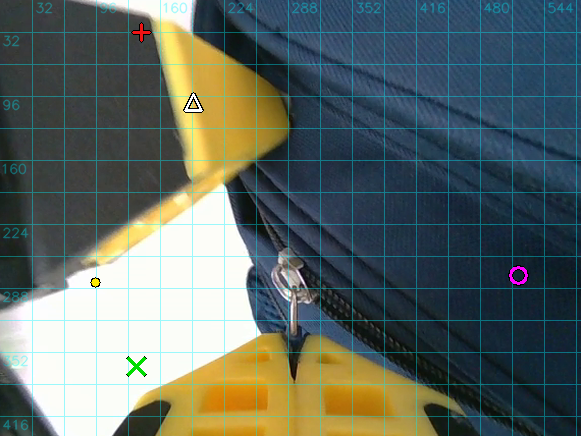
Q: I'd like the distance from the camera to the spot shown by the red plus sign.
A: 3.2 inches
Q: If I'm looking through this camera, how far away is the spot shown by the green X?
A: 10.7 inches
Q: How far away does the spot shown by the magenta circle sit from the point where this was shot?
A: 3.3 inches
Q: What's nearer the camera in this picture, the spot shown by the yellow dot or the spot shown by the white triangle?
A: the spot shown by the white triangle
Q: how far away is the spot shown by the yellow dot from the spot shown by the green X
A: 2.7 inches
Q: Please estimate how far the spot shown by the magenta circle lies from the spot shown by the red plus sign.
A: 3.7 inches
